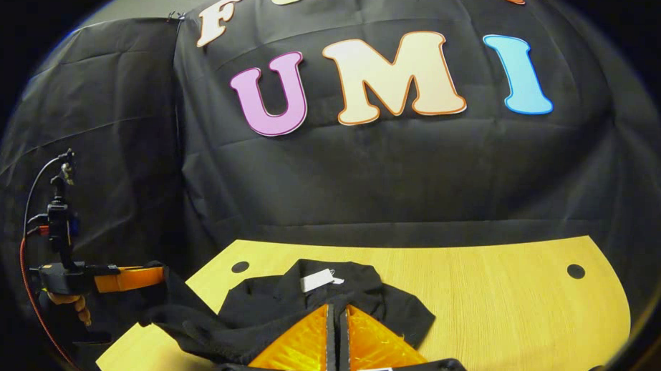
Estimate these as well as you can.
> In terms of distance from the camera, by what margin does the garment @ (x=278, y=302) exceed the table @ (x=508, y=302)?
0.146 m.
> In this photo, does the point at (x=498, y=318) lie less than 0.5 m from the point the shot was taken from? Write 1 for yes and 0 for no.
1
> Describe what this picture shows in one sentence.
A gripper with orange fingers faces a dark garment on a wooden table, with another gripper at the left and colourful letters on a black backdrop behind.
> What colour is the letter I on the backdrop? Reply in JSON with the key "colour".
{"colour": "blue"}
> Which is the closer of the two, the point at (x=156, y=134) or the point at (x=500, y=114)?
The point at (x=500, y=114).
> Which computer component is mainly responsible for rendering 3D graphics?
The graphics card (GPU)
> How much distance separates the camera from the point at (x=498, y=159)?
0.538 m.
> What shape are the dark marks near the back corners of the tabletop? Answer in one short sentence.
They are round.
